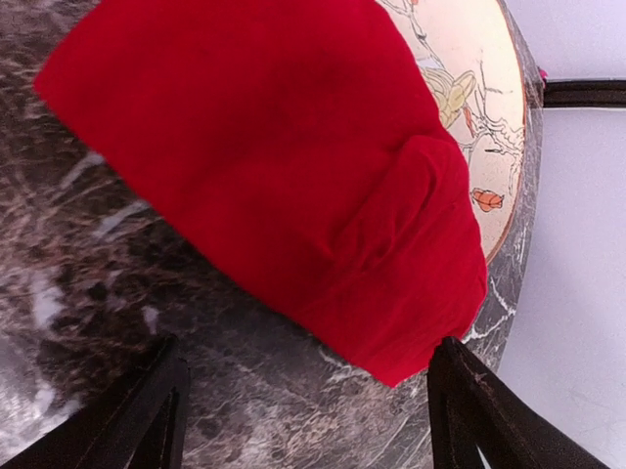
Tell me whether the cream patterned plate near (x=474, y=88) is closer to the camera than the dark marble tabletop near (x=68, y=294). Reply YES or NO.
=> NO.
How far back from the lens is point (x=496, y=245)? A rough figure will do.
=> Around 168mm.
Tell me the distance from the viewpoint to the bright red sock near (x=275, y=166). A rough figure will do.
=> Around 71mm.
